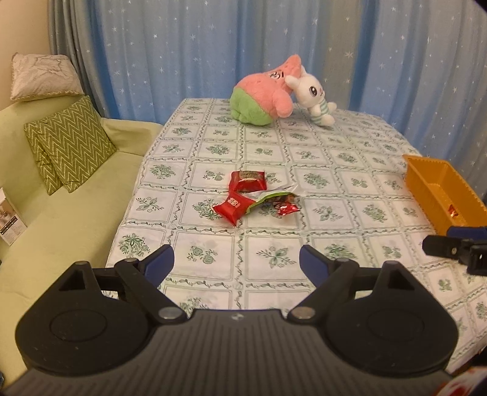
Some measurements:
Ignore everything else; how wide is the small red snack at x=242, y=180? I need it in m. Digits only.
0.038

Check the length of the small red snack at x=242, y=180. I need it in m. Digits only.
0.062

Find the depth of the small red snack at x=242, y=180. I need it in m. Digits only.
0.386

